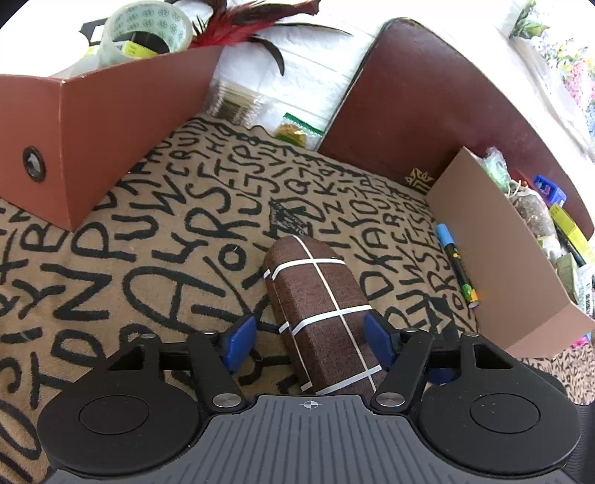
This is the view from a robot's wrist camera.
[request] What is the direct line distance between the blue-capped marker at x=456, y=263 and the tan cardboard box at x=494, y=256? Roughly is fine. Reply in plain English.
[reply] About 55 mm apart.
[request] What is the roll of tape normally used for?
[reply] Sticking or sealing things
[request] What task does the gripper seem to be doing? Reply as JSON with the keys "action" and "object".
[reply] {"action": "grasping or releasing", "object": "brown block with white stripes"}
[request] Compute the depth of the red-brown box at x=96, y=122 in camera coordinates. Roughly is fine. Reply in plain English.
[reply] It's 118 mm away.
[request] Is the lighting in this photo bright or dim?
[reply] Bright
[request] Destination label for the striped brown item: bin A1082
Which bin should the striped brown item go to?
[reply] The striped brown item should go to bin A1082.
